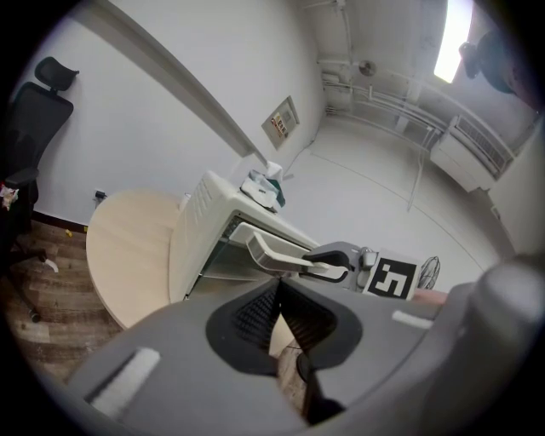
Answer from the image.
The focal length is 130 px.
Input: Which is nearer to the camera, would you say: the spot at (238, 131) or the spot at (277, 148)?
Output: the spot at (238, 131)
Input: Is the spot at (335, 179) or is the white handle bar the farther one from the camera?
Output: the spot at (335, 179)
Input: The spot at (352, 175) is how far from the camera? A rough figure will do. Write numbers in words.
Output: one hundred fifty-eight centimetres
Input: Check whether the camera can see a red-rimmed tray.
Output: no
